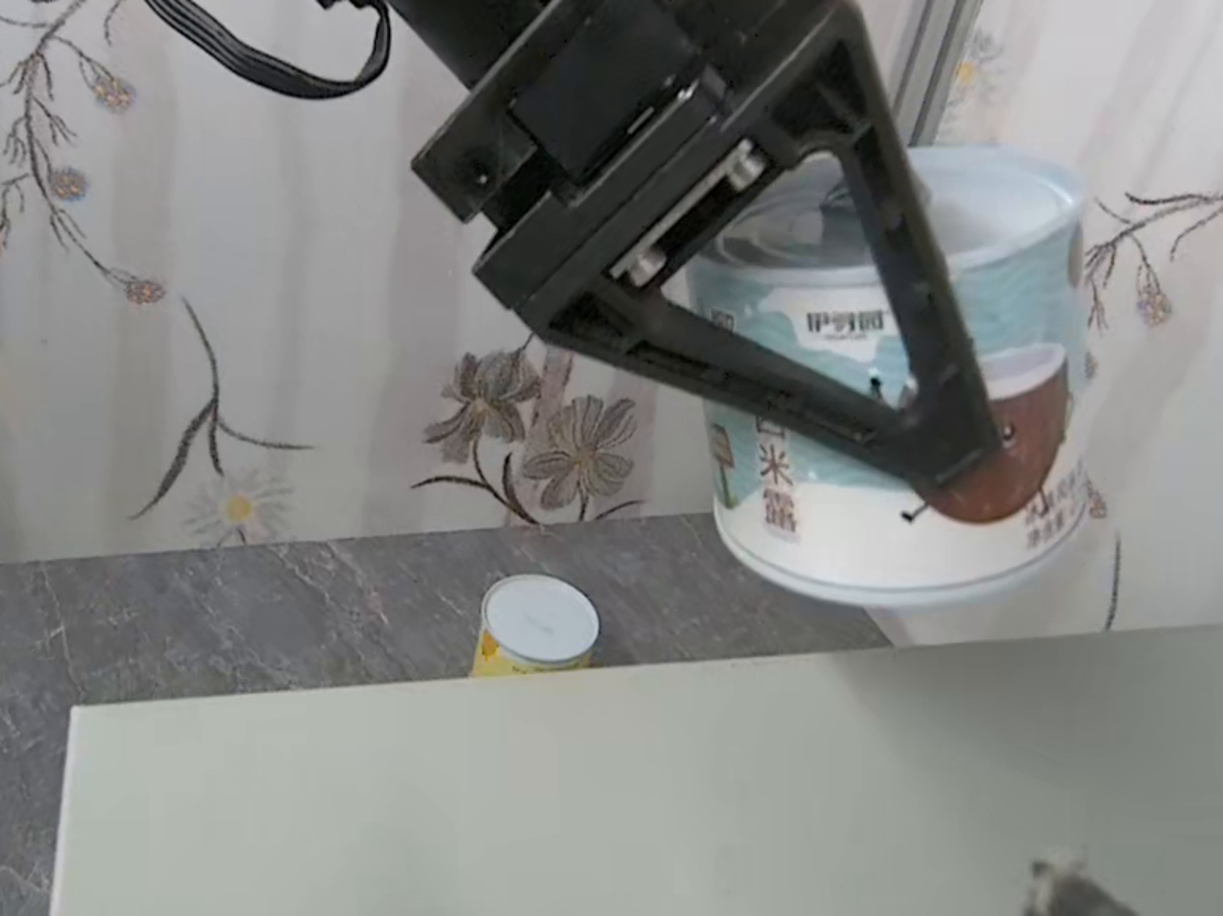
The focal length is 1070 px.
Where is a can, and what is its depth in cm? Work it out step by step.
Location: (536, 618)
Opposite edges: (482, 626), (597, 621)
Size in the image = sqrt((597 - 482)**2 + (626 - 621)**2) = 115 px
Actual size ~ 7.4 cm
Depth = focal length * actual size / size in the image = 1070 * 7.4 / 115 = 68.9 cm
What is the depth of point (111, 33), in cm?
64.6
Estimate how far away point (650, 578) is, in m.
0.832
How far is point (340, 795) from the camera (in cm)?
19.9
